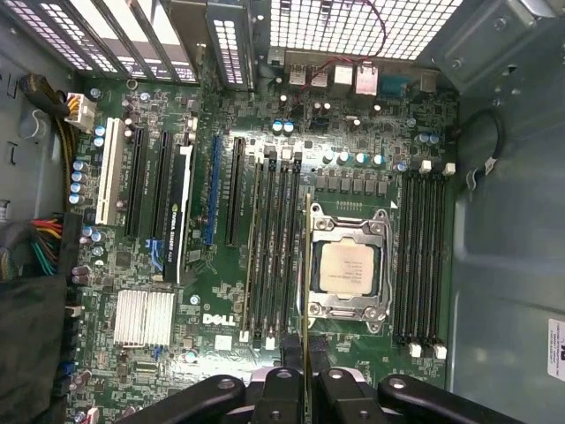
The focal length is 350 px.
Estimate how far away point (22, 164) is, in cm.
23.9
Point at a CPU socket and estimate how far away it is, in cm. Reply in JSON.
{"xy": [350, 247], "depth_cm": 28.4}
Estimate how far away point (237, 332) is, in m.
0.284
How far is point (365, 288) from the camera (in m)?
0.282
